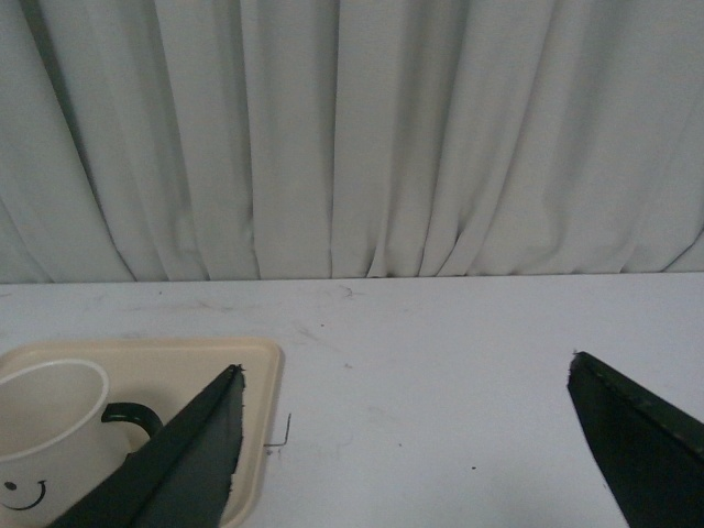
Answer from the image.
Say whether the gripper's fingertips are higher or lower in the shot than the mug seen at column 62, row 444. Higher.
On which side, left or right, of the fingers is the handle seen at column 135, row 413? Left.
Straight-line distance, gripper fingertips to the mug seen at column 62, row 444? ~29.3 cm.
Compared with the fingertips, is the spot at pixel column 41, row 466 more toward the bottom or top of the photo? Bottom.
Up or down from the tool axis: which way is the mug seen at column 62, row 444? Down.
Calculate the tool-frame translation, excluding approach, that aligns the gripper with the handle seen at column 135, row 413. Left by 16.9 cm; down by 18.5 cm.
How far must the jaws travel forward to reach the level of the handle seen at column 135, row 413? ~15.0 cm.
